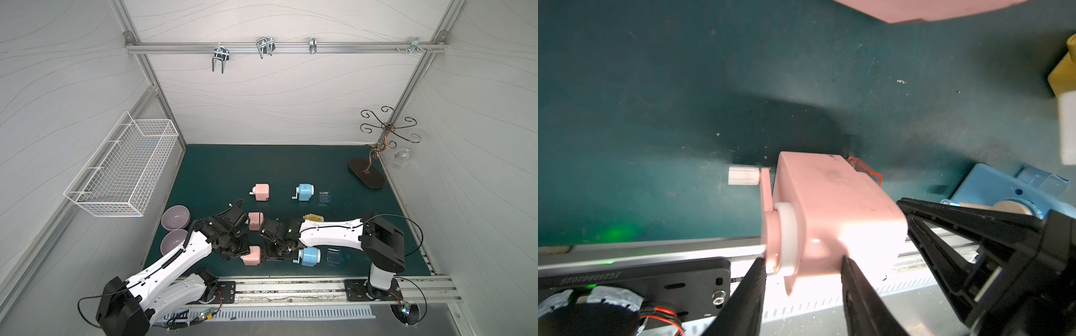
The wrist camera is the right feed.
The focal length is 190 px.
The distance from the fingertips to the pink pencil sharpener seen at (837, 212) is 33 mm.
